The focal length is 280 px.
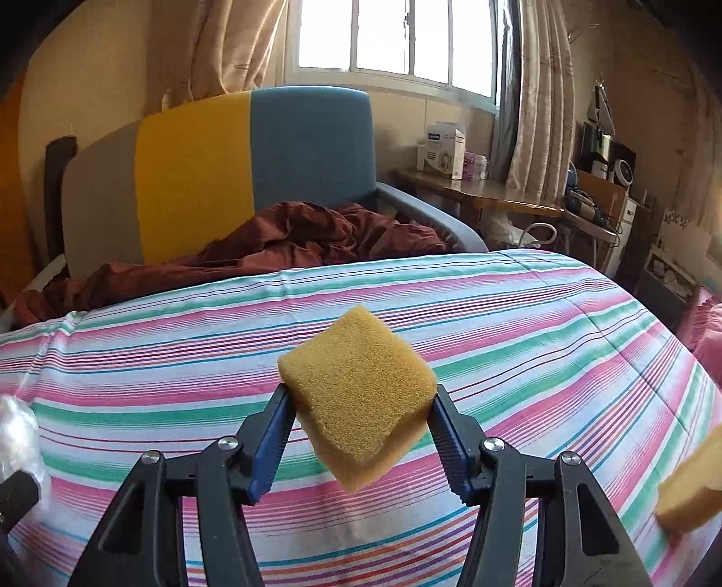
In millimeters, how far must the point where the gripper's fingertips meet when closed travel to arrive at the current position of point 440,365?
92

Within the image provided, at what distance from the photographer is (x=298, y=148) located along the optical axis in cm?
67.2

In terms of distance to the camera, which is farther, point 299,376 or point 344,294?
point 344,294

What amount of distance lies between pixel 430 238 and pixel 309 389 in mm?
441

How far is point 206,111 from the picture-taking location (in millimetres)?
547

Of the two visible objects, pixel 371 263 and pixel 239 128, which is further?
pixel 239 128

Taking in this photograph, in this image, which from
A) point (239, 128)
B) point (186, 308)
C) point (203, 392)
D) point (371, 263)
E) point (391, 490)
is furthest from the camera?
point (239, 128)

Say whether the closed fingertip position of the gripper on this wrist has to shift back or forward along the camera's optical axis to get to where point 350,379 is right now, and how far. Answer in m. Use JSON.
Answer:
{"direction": "back", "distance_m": 0.021}

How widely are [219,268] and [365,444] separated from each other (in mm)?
297

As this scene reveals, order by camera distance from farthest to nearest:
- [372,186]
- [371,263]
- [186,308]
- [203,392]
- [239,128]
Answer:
[372,186], [239,128], [371,263], [186,308], [203,392]

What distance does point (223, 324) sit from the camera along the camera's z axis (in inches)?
8.96

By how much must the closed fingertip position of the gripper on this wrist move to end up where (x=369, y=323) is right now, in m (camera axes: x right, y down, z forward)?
(0.004, -0.033, 0.001)

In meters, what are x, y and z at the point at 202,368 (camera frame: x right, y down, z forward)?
(-0.119, 0.040, 0.185)

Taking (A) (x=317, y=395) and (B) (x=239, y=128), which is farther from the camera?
(B) (x=239, y=128)

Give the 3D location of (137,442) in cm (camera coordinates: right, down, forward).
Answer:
(-14.4, 8.2, 12.4)

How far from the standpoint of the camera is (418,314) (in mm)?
252

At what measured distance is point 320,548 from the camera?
95 millimetres

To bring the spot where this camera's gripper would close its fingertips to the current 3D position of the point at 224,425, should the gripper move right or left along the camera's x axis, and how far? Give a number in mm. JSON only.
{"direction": "left", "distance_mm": 85}

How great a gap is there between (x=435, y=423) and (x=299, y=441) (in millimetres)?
84

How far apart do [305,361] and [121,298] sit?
0.314 m

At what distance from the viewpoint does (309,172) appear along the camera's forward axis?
0.708 metres

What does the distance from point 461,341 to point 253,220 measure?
0.381 metres

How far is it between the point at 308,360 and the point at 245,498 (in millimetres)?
64

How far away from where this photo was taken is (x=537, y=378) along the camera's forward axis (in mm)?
186

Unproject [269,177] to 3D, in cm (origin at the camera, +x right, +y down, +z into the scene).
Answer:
(-24.9, -38.3, 67.9)

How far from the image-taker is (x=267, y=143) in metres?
0.639

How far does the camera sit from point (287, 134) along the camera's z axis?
647 mm
